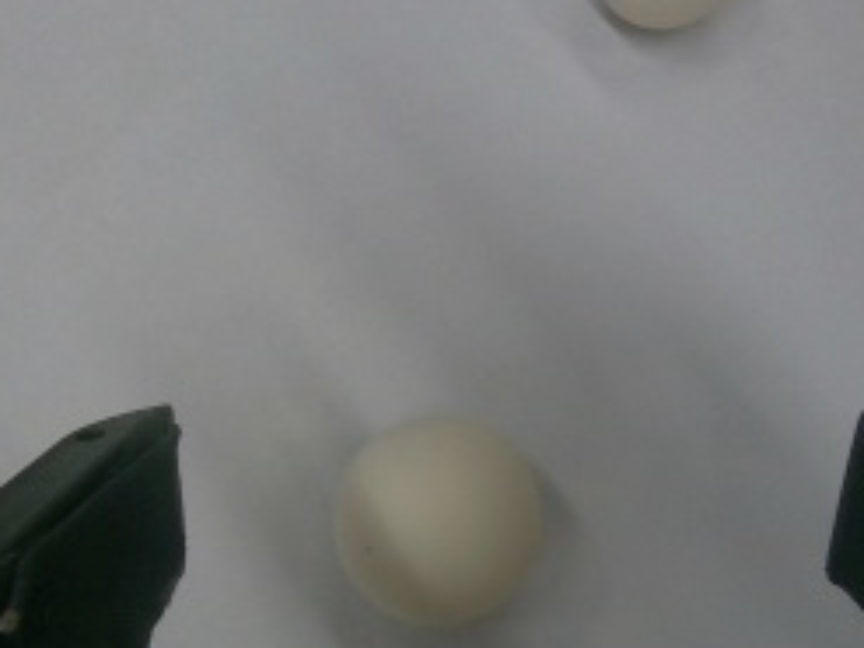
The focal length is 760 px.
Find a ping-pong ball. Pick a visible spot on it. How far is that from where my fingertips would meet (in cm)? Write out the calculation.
Where the fingertips would meet: at (489, 449), depth ≈ 11.2 cm
Ping-pong ball: at (438, 520), depth ≈ 13.2 cm
Forward = object depth − fingertip depth = 13.2 − 11.2 = 2.0 cm
Right of the fingertips ≈ -0.7 cm
Down from the fingertips ≈ 1.3 cm
Distance = √(forward² + right² + down²) = √(2.0² + (-0.7)² + 1.3²) = 2.5 cm
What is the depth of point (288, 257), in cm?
18.4
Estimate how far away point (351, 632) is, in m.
0.162
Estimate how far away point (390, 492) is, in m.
0.136
